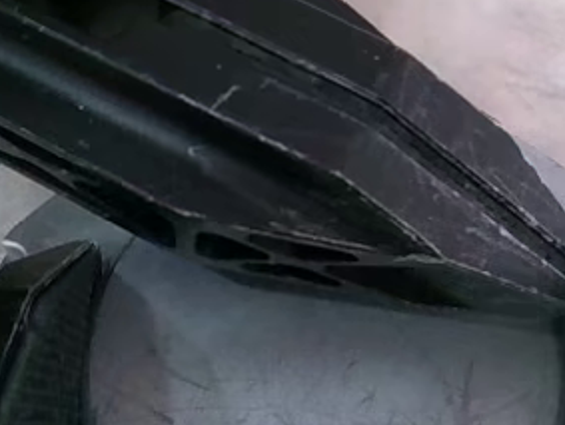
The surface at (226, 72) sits 7.8 centimetres from the camera.
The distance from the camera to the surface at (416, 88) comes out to 8.1 centimetres.
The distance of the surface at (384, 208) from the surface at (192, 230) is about 2.0 centimetres.
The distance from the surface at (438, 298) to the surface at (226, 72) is 3.6 centimetres.
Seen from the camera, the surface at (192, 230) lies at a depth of 8.3 centimetres.
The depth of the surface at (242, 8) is 8.0 centimetres.
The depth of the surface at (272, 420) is 9.0 centimetres.
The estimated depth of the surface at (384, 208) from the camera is 7.9 centimetres.
